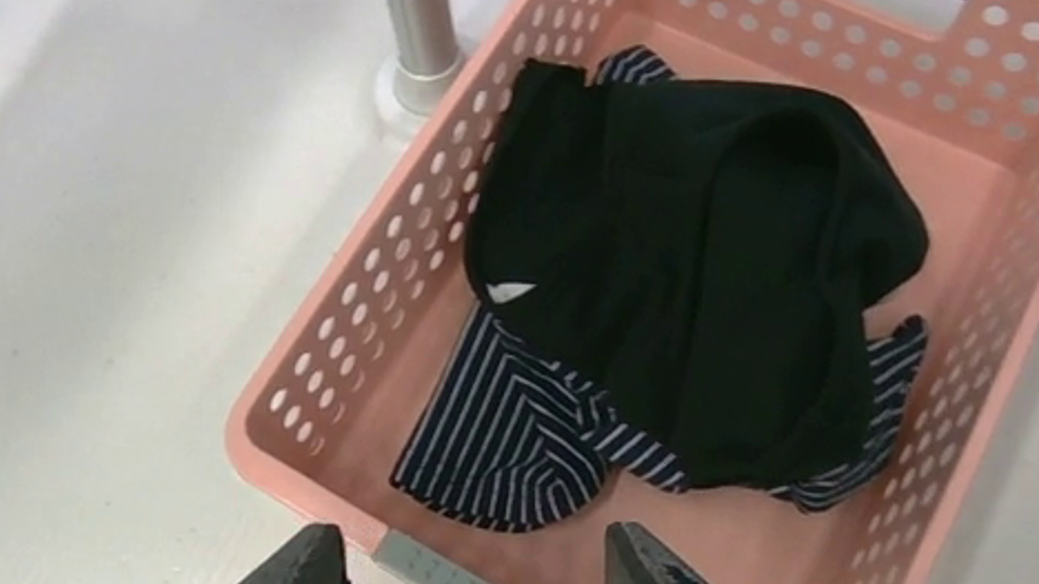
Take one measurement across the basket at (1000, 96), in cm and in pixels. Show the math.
Actual span ≈ 20.7 cm
Edges: (415, 140), (999, 412)
Apparent span = √((999 - 415)² + (412 - 140)²) = 644 px
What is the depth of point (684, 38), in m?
0.435
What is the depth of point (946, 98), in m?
0.393
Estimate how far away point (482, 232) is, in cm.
35.4
